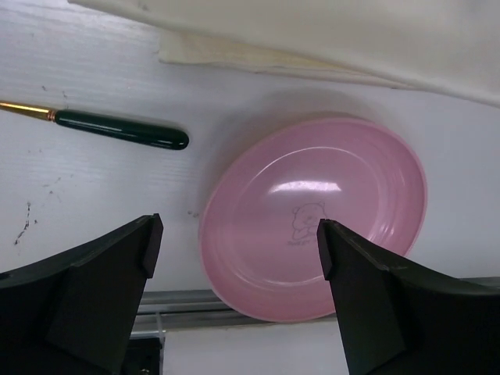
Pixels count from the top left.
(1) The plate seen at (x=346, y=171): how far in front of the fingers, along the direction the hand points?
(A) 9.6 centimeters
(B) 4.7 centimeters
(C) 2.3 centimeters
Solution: A
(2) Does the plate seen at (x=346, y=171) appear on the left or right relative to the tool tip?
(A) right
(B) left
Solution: A
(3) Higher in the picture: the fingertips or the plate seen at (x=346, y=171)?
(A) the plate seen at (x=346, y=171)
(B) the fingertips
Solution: A
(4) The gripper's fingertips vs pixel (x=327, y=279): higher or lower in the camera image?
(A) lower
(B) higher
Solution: B
